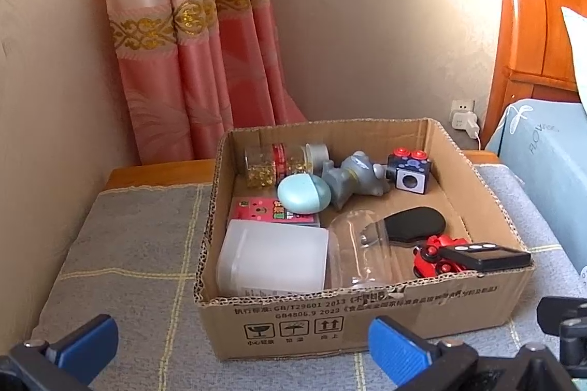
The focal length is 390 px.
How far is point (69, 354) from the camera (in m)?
0.095
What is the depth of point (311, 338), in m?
0.262
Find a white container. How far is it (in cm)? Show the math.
Pixel: (263, 259)
Endpoints: (219, 257), (325, 265)
Apparent size = √((325 - 219)² + (265 - 257)²) = 106 px
Physical size ≈ 8.0 cm
Depth = focal length × physical size / apparent size = 390 × 8.0 / 106 = 29.4 cm
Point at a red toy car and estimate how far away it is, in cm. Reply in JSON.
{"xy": [430, 263], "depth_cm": 28.6}
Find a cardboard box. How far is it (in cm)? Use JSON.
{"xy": [330, 322], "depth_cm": 24.7}
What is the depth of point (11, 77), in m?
0.308
